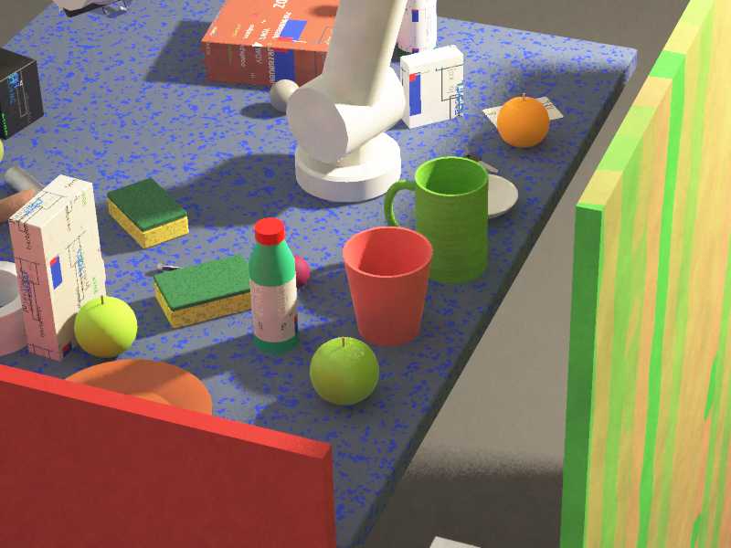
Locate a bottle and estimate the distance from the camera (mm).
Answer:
(273, 289), 1934 mm

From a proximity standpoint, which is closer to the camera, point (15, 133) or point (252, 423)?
point (252, 423)

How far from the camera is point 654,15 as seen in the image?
13.102 feet

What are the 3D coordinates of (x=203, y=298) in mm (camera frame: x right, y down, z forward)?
(-169, 25, 2014)

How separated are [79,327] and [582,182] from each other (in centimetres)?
168.5

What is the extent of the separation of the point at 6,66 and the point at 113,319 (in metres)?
0.514

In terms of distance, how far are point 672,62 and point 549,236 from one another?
174.3cm

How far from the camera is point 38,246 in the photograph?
74.73 inches

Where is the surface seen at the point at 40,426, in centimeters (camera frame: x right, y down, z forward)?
(-28.7, 13.5, 170.6)

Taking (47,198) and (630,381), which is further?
(47,198)

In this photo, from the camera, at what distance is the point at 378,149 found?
2237 millimetres

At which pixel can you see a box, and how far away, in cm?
[57, 263], 192.6 cm

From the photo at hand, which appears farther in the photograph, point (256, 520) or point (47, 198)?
point (47, 198)

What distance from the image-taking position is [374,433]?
1.874 meters

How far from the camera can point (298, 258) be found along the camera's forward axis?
205.8 cm

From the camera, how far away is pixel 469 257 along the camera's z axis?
206.0 cm

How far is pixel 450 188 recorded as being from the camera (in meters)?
2.093

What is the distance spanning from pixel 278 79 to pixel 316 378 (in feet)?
2.116

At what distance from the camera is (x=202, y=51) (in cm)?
242.5
